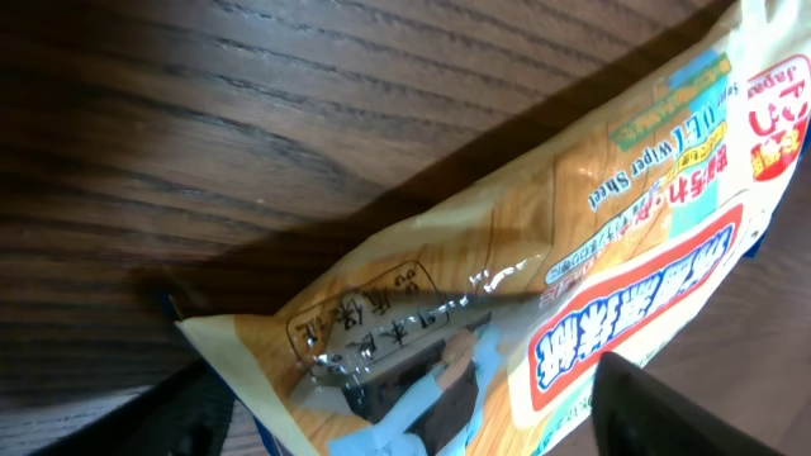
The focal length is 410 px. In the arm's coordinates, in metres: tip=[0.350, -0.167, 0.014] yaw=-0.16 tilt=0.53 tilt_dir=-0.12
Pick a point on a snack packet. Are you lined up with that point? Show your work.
Snack packet: at (426, 356)
Spot straight below the gripper: (402, 374)
Offset right in the image ≈ 0.000 m
Offset up in the image ≈ 0.012 m
Image right, in the arm's axes = (cos(yaw), sin(yaw)) = (cos(-0.16), sin(-0.16)) = (0.987, -0.159)
Image up, in the arm's axes = (-sin(yaw), cos(yaw)) = (0.159, 0.987)
Move = offset right × image right + offset up × image up = 0.000 × (0.987, -0.159) + 0.012 × (0.159, 0.987) = (0.002, 0.012) m
Target = tip + move = (0.350, -0.167) + (0.002, 0.012) = (0.352, -0.155) m
Length of the move = √(0.002² + 0.012²) = 0.012 m
Lined up (within 0.02 m)? 0.012 < 0.02, so yes
